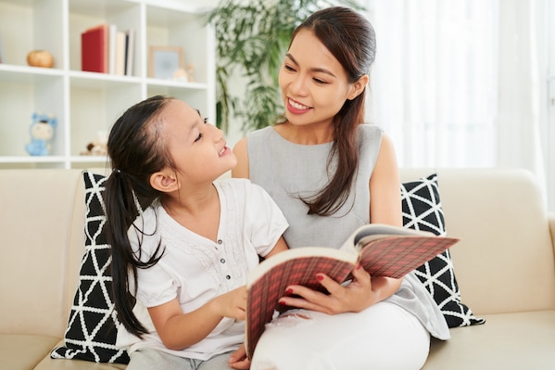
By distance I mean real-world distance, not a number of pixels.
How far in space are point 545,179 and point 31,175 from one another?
2.17m

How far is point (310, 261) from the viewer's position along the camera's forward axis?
3.20ft

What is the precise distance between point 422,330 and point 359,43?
2.27 feet

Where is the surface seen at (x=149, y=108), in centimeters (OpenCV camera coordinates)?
(-29, -17, 131)

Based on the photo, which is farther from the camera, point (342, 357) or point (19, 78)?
point (19, 78)

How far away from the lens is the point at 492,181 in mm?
1841

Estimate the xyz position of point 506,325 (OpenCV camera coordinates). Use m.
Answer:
(0.63, 0.39, 1.61)

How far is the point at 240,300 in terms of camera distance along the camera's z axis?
1098 mm

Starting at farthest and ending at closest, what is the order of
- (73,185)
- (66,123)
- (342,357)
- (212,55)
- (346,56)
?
1. (212,55)
2. (66,123)
3. (73,185)
4. (346,56)
5. (342,357)

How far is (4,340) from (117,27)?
2.20 m

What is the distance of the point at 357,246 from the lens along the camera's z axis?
0.99 metres

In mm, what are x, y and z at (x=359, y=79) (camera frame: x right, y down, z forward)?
(209, -267, 1478)

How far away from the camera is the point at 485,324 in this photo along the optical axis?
1.63 metres

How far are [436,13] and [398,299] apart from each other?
2243 mm

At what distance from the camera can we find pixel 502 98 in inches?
111

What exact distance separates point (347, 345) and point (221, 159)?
1.63ft

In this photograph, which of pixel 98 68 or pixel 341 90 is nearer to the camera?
pixel 341 90

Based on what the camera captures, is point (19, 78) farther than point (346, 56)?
Yes

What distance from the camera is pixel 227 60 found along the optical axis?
384cm

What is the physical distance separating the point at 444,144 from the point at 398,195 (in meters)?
1.82

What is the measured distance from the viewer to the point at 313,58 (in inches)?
56.0

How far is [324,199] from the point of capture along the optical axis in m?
1.47

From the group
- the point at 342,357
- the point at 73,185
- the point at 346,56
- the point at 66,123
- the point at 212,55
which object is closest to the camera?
the point at 342,357
